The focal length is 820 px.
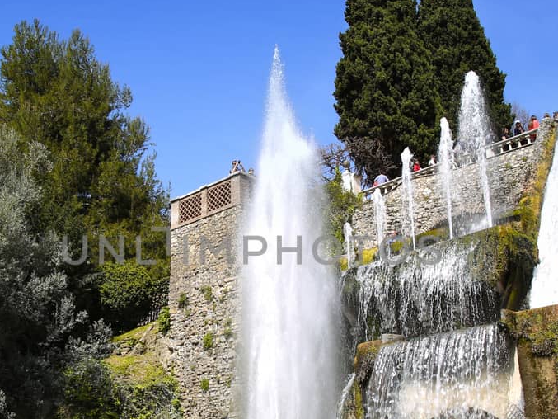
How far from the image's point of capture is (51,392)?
16.1m

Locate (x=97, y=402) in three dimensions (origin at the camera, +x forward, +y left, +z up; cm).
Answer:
(1775, 400, -424)

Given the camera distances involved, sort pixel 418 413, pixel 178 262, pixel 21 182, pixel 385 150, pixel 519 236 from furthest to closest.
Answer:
1. pixel 385 150
2. pixel 178 262
3. pixel 21 182
4. pixel 519 236
5. pixel 418 413

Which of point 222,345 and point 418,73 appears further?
point 418,73

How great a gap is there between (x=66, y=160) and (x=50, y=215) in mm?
3744

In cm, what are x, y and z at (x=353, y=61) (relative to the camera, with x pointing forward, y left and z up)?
(2606, -230, 461)

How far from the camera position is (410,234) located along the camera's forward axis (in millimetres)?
20769

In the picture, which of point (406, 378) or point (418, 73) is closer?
point (406, 378)

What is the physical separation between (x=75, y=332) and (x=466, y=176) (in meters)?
11.2

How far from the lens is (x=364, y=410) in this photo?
1259 cm

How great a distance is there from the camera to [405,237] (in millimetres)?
20417

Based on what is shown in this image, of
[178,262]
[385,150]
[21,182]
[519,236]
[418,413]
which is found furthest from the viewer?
[385,150]

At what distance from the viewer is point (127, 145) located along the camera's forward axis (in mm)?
27952

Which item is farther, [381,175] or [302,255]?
[381,175]

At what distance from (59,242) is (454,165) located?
10011mm

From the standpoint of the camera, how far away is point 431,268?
15.1m

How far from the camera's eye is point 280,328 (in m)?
17.6

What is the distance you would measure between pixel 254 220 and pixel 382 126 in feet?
23.8

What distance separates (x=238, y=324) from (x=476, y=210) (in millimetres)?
6548

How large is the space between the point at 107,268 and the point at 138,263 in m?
0.90

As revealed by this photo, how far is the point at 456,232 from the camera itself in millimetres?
19807

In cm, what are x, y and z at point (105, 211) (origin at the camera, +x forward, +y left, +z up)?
(2552, 546, -8)

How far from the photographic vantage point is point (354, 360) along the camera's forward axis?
1568cm
